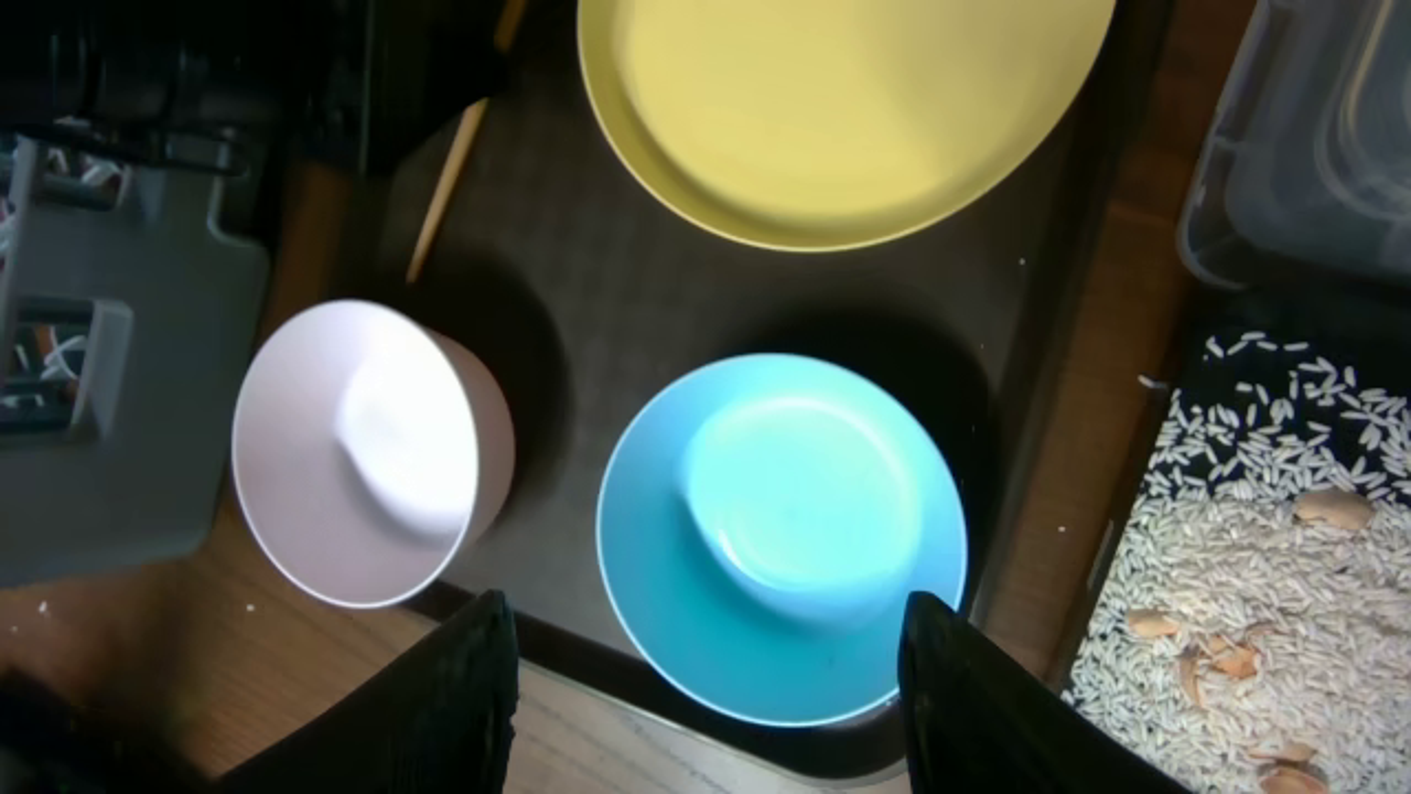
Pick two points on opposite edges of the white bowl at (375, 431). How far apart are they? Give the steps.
Physical span: about 11.4 cm
Edge pixels: (263, 348), (461, 546)
Span in pixels = sqrt((461 - 263)^2 + (546 - 348)^2) = 280 px
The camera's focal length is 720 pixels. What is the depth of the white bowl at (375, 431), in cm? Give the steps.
Depth = focal length * physical span / span in pixels = 720 * 11.4 / 280 = 29.3 cm
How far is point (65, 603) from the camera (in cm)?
39.8
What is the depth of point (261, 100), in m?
0.205
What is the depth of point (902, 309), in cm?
25.9
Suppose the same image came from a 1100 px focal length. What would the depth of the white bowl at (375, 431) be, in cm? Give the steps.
Depth = focal length * physical span / span in pixels = 1100 * 11.4 / 280 = 44.8 cm
